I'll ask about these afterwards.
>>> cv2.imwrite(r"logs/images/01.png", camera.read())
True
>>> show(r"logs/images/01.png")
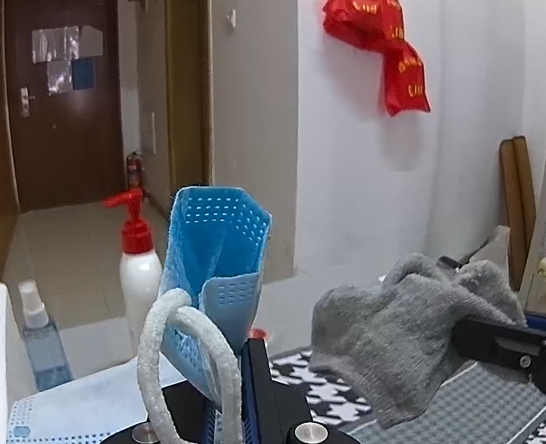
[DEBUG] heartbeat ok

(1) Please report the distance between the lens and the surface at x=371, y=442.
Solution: approx. 0.33 m
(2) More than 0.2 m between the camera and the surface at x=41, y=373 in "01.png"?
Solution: yes
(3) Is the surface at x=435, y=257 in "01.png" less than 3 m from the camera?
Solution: yes
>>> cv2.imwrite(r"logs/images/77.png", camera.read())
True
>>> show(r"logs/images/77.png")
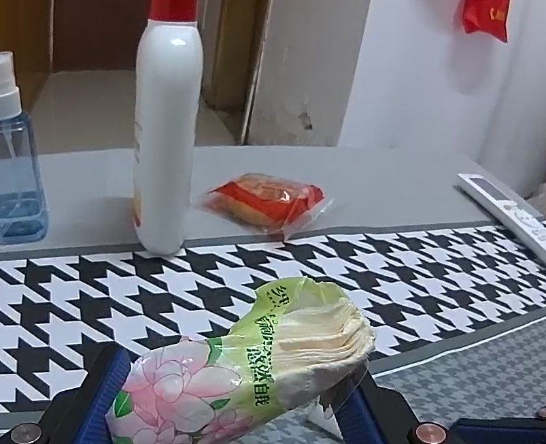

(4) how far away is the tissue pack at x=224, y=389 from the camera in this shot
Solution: approx. 0.09 m
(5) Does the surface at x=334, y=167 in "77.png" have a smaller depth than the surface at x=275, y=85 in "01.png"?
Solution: yes
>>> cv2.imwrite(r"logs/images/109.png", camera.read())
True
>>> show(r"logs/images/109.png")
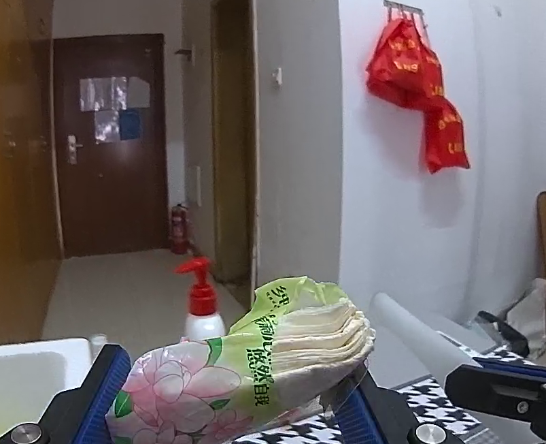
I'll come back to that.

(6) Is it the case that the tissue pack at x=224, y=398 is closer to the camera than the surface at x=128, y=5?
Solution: yes
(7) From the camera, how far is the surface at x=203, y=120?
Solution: approx. 3.08 m
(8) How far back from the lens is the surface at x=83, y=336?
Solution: approx. 2.12 m
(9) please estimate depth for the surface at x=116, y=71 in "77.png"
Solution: approx. 3.32 m
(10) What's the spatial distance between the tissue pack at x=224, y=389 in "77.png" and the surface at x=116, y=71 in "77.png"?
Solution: approx. 3.75 m
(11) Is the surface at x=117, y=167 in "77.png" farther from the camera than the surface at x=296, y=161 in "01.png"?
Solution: no
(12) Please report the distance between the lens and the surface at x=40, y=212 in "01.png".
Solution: approx. 3.30 m
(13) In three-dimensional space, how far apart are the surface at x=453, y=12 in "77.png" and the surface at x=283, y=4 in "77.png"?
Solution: approx. 0.76 m
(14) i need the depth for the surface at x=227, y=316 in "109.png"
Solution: approx. 2.42 m
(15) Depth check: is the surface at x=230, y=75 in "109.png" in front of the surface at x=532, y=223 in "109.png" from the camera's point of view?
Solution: no
